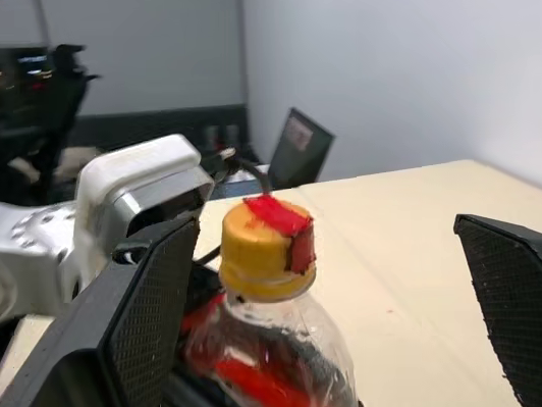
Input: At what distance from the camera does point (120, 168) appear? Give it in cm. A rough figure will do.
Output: approximately 14 centimeters
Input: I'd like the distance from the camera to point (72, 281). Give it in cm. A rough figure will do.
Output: approximately 21 centimeters
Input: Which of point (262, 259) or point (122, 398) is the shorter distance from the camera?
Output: point (122, 398)
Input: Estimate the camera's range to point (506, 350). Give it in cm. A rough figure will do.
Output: approximately 8 centimeters
